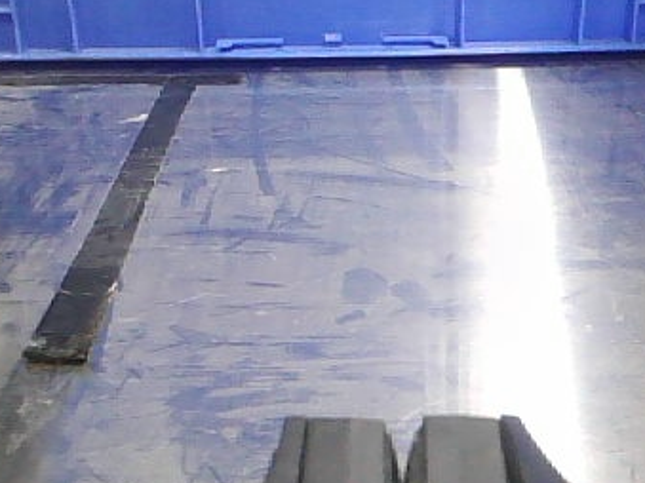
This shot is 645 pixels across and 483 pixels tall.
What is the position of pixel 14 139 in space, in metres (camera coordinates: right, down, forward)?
(-0.133, -0.044, 0.422)

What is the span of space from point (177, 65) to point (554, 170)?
0.224m

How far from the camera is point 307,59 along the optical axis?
0.511 metres

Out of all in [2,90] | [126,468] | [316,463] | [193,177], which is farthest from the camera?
[2,90]

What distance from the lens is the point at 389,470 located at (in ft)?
0.319

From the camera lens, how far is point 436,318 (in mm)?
285

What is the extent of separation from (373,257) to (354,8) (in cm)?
21.9

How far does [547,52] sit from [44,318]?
32.8 centimetres

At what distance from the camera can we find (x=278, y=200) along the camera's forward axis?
0.361m

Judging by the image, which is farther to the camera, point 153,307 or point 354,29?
point 354,29

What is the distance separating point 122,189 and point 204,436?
158 millimetres

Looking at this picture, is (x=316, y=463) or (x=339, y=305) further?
(x=339, y=305)

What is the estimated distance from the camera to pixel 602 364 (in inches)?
10.27

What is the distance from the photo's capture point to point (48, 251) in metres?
0.331

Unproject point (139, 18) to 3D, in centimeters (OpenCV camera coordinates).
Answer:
(-9.4, -11.6, 49.9)

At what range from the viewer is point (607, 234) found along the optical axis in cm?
33.0

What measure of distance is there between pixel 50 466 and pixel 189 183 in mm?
163

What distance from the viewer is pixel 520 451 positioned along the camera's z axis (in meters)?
0.100

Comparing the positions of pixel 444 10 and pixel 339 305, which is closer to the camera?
pixel 339 305

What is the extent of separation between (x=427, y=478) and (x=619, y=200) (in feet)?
0.924

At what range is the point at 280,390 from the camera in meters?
0.256

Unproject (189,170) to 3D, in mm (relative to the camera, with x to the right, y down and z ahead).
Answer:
(-54, -29, 390)

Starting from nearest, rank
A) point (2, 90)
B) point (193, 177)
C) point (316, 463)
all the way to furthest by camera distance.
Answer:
point (316, 463) → point (193, 177) → point (2, 90)
